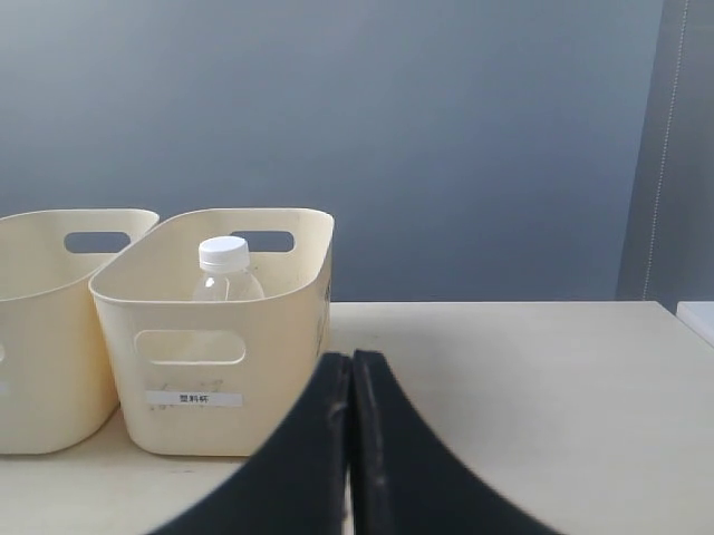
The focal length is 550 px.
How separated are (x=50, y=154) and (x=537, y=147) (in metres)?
0.842

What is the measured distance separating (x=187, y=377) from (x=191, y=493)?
0.276ft

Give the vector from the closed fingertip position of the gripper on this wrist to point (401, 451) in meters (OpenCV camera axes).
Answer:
(0.007, -0.002, -0.042)

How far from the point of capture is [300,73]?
0.915m

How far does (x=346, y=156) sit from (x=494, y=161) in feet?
0.853

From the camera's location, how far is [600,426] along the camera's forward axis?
0.468 metres

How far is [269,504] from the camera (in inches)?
2.54

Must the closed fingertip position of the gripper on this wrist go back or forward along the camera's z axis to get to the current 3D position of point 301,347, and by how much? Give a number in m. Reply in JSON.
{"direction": "forward", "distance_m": 0.301}

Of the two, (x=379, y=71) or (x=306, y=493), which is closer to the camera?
(x=306, y=493)

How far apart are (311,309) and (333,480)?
1.165ft

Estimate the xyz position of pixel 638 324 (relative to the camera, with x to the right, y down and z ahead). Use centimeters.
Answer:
(32.5, 9.4, 63.7)

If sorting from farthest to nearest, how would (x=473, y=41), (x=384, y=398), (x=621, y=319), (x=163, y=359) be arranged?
(x=473, y=41)
(x=621, y=319)
(x=163, y=359)
(x=384, y=398)

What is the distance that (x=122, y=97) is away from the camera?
92.7 cm

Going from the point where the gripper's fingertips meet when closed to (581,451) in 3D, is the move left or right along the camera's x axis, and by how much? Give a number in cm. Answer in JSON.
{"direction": "right", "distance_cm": 18.0}

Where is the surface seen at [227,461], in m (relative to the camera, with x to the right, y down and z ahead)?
(-0.101, 0.173, 0.437)

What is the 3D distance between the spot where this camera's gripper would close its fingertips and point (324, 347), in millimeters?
428

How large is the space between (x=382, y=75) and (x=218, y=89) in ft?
0.901

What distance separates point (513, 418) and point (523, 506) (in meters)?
0.100

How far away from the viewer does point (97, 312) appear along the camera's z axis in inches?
17.38

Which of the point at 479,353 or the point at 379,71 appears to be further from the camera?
the point at 379,71

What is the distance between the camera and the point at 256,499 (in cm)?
6.5

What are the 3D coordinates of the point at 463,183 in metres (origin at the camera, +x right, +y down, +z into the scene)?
(0.192, -0.107, 0.976)

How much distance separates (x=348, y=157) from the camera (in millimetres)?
960

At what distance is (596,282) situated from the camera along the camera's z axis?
1045 millimetres

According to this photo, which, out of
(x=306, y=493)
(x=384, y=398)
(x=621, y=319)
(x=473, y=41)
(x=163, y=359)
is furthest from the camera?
(x=473, y=41)

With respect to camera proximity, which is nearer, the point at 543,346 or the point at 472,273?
the point at 543,346

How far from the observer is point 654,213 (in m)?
0.949
